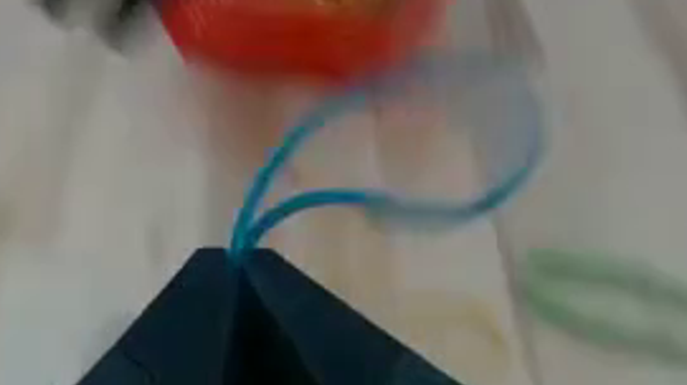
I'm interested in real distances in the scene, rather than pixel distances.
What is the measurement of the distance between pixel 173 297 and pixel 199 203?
29.8 centimetres

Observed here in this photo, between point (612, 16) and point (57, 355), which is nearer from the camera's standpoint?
point (57, 355)

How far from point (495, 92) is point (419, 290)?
12.7cm

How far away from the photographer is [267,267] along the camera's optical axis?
4.01 inches

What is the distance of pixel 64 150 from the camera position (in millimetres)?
415

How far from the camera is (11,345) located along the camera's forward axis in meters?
0.331

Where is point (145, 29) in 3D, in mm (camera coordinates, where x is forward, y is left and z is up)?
(487, 121, 100)

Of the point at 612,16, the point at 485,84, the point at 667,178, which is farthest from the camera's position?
the point at 612,16

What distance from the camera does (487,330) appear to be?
32.8cm

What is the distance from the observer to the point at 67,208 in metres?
0.386

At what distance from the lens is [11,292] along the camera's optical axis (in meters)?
0.351

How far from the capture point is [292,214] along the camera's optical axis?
0.375m

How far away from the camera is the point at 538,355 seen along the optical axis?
0.319 m

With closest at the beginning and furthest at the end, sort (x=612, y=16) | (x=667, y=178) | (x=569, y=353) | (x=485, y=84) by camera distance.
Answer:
(x=569, y=353) → (x=667, y=178) → (x=485, y=84) → (x=612, y=16)

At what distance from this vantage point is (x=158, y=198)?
387mm

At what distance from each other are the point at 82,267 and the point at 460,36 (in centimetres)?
23.4

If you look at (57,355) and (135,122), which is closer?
(57,355)

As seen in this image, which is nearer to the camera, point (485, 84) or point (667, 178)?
point (667, 178)

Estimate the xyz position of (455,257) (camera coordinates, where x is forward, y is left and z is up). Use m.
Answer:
(0.353, -0.043, -0.026)

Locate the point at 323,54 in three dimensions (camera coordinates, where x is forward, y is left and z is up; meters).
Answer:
(0.422, 0.012, 0.070)

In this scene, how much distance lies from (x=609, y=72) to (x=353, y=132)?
126 millimetres

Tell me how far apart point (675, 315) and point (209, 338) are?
0.931ft

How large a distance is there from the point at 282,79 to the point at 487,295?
168mm
